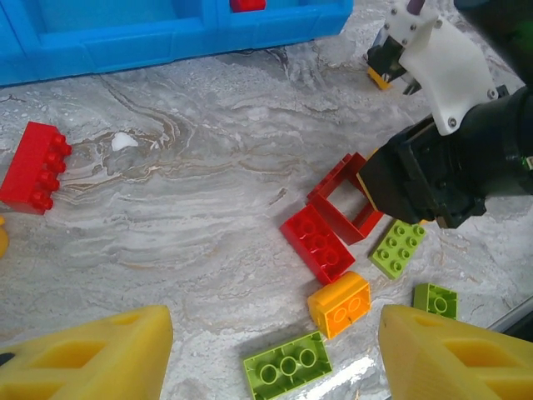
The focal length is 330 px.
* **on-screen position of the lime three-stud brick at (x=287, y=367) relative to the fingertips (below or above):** below
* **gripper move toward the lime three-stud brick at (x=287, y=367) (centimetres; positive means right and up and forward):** 1, -15, 10
